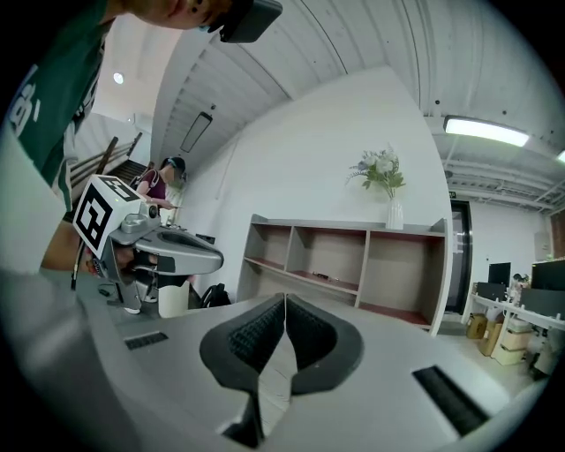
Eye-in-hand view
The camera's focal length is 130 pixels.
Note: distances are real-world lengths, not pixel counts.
How far apart, point to point, are pixel (221, 192) and pixel (167, 251)? Answer: 1.781 m
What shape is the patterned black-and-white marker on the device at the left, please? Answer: Square
How far apart, point to point, are the flower vase at (394, 212) and the three-bay shelf at (354, 257)? Answer: 0.254 m
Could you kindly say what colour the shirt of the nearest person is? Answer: Dark green
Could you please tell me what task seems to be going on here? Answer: Someone seems to be operating or testing hand-held grippers over a table.
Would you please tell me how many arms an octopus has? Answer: Eight arms
quick check: the three-bay shelf at (354, 257) or pixel (388, 264) closer to cam? Answer: pixel (388, 264)
Compute the depth of the flower vase at (394, 212) in camera coordinates. Answer: 0.412 m
